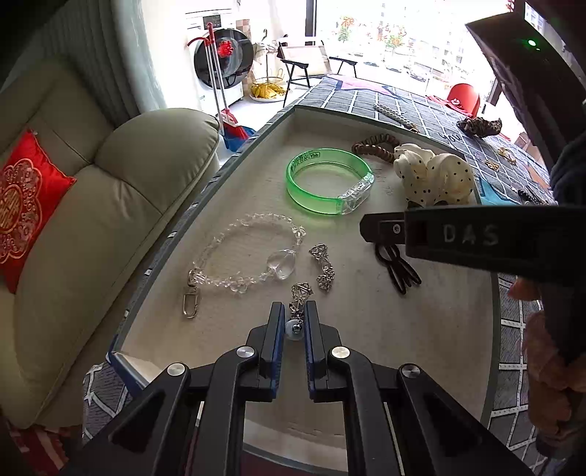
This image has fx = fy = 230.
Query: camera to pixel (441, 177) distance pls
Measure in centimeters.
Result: 15.2 cm
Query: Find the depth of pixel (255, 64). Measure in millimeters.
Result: 1356 mm
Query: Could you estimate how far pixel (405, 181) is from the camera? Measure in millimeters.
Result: 167 mm
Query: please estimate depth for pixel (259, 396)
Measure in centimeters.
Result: 6.5 cm
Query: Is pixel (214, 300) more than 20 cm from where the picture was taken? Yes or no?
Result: No
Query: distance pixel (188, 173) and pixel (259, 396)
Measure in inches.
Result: 16.7 in
